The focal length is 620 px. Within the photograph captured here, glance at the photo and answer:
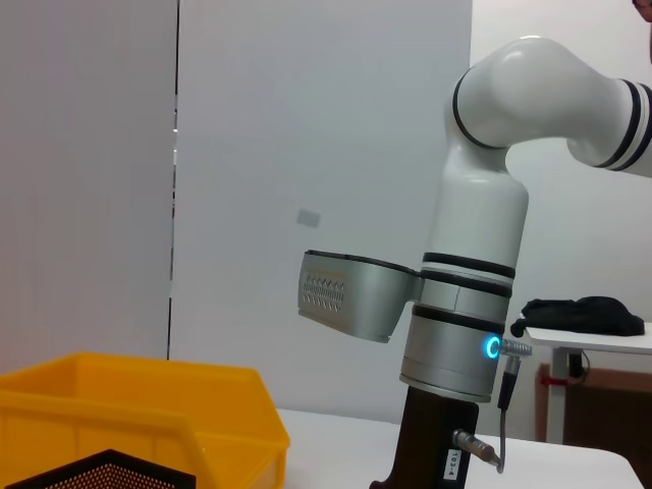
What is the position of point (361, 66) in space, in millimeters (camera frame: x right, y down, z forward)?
(55, -239, 823)

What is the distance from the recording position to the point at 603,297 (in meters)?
2.082

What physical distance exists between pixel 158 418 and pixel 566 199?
2.448 meters

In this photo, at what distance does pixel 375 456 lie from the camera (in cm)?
69.1

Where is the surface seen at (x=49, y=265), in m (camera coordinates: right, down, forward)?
(-0.278, 0.019, 0.646)

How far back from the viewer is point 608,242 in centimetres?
254.7

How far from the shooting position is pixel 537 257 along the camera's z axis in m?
2.613

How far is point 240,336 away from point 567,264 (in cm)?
205.1

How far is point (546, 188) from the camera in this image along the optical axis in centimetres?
259.5

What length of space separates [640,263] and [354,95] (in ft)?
6.973

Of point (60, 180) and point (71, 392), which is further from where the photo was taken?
point (60, 180)

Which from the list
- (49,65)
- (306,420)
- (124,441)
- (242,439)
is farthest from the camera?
(306,420)

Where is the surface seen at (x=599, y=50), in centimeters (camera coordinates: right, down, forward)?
(101.7, -71.6, 227.6)

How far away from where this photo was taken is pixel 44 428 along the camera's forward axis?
1.495 feet

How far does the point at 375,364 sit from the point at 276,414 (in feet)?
1.002

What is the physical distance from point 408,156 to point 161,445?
51.0 centimetres

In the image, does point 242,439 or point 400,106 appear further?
point 400,106

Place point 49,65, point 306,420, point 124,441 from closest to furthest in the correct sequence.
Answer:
point 124,441, point 49,65, point 306,420

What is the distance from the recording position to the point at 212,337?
2.914ft

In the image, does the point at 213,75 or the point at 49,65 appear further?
the point at 213,75

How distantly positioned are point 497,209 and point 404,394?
1.508 ft

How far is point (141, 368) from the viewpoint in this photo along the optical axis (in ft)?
1.886

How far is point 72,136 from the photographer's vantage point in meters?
0.672
